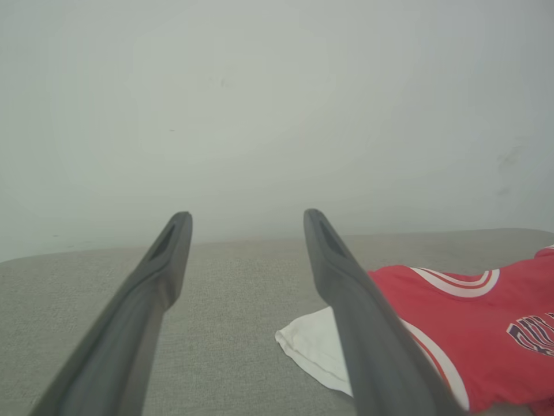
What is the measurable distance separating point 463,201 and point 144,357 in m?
0.868

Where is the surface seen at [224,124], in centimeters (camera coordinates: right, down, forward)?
(-10.4, -16.7, 55.6)

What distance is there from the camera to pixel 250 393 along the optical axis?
0.765 ft

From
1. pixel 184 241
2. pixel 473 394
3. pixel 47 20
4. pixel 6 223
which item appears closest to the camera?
pixel 184 241

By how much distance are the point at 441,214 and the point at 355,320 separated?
80.5 centimetres

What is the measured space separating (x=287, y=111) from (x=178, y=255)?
1.746 feet

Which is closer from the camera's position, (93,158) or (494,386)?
(494,386)

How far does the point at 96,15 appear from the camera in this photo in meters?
0.440

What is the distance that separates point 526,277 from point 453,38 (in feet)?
1.656

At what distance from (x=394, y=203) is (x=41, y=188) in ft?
2.573

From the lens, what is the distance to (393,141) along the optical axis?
2.124 feet

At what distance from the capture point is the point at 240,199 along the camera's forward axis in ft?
2.043

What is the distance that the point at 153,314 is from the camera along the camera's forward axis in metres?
0.069

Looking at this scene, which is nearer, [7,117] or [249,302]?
[249,302]

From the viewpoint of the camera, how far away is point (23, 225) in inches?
21.62

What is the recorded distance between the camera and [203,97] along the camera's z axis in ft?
1.733

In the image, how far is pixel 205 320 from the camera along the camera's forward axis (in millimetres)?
301

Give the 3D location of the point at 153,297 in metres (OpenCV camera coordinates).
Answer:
(-0.031, 0.023, 0.071)

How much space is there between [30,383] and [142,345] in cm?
26.8

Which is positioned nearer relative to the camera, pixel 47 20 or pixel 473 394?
pixel 473 394

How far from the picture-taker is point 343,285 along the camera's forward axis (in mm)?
73

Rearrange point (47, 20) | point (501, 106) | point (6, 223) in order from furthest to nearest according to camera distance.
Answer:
point (501, 106) > point (6, 223) > point (47, 20)

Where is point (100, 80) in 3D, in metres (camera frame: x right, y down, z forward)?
(-0.319, -0.231, 0.480)
